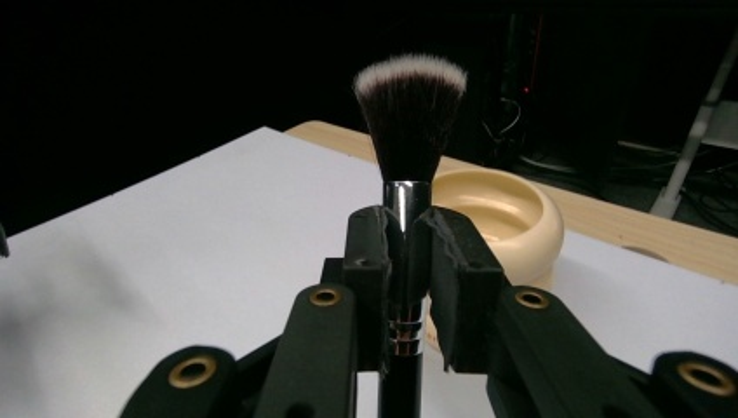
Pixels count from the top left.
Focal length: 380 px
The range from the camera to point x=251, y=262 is 36 centimetres.
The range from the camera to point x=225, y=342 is 29 centimetres.
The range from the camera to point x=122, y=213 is 46 centimetres.
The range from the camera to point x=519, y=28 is 152 centimetres.
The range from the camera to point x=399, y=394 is 8 centimetres.
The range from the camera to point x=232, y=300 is 32 centimetres.
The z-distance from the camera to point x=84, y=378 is 28 centimetres.
